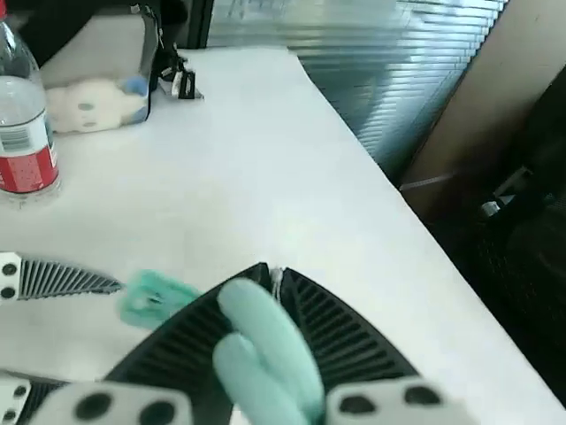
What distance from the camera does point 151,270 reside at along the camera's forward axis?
41.2 cm

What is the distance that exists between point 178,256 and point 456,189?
1265 millimetres

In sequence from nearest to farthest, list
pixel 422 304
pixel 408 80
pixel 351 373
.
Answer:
pixel 351 373, pixel 422 304, pixel 408 80

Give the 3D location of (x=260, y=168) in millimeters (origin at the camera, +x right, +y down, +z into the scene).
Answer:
(-43, -61, 546)

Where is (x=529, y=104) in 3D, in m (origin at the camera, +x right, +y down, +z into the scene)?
(0.720, -0.329, 1.211)

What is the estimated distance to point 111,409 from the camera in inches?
2.92

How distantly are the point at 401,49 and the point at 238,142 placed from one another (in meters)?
0.582

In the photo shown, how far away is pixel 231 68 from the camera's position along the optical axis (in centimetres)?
66.1

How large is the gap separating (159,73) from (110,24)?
109mm

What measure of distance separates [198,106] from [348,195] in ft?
0.831

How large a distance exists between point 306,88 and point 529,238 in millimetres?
518

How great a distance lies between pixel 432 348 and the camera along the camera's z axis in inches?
17.94

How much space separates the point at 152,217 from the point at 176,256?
56mm

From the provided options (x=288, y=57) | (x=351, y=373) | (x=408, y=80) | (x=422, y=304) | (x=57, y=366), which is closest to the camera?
(x=351, y=373)

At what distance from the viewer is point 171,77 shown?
1.640 ft

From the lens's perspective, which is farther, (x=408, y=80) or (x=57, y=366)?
(x=408, y=80)

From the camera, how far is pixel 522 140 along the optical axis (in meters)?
1.294

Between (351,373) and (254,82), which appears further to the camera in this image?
(254,82)

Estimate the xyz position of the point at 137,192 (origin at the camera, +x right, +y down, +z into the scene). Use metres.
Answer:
(-0.179, -0.024, 0.464)

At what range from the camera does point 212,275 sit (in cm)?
42.9

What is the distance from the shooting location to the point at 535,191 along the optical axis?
77.2cm

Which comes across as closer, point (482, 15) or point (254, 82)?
point (254, 82)

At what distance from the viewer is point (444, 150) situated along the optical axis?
4.261 ft
